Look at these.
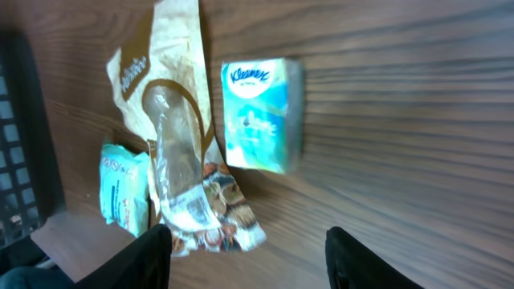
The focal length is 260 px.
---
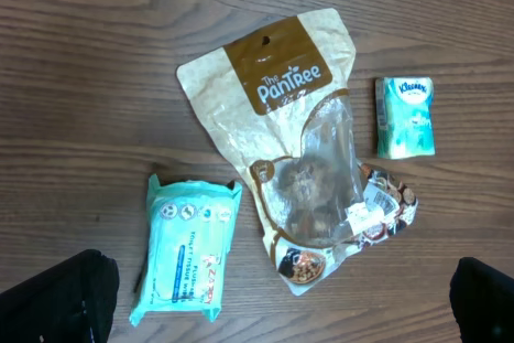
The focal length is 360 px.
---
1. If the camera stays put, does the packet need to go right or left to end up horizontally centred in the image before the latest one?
right
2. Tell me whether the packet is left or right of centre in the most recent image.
right
